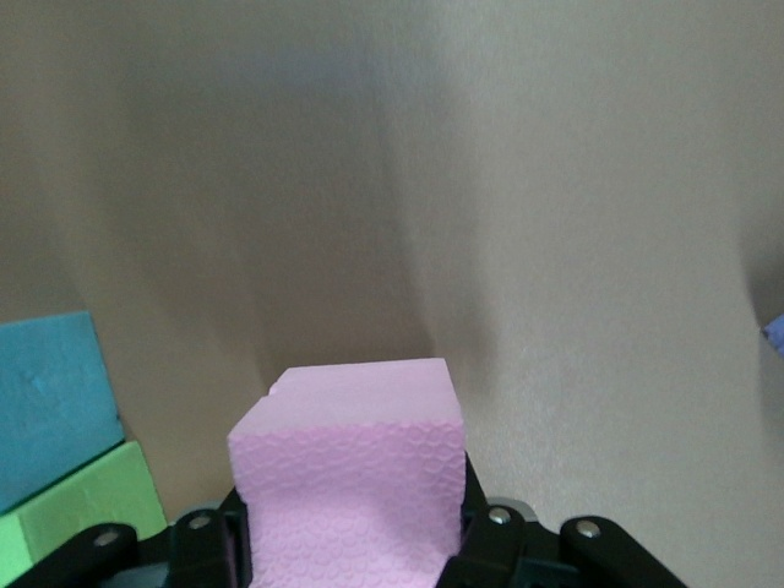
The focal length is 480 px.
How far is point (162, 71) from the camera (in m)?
0.195
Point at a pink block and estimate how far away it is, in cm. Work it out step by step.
Pixel: (349, 458)
Opposite edges: (234, 473), (463, 473)
Span in the image = 463 - 234 = 229 px
True span: about 5.7 cm
Distance = focal length * true span / span in the image = 480 * 5.7 / 229 = 11.9 cm
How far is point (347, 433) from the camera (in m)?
0.114
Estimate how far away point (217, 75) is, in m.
0.193
